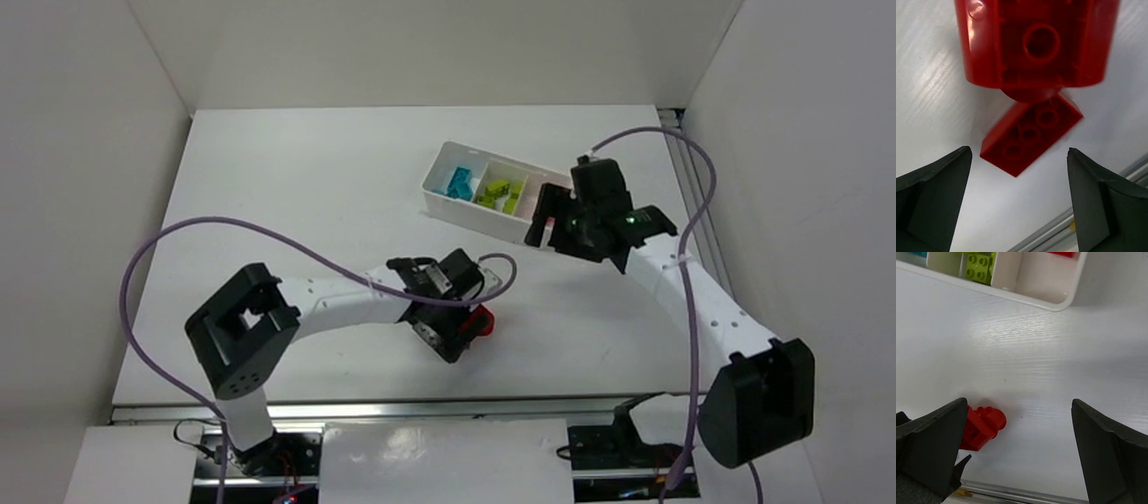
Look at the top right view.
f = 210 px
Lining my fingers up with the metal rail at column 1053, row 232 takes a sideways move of 38 millimeters right.
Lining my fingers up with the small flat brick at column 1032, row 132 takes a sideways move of 11 millimeters right.
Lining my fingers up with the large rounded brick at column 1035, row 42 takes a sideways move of 10 millimeters right.
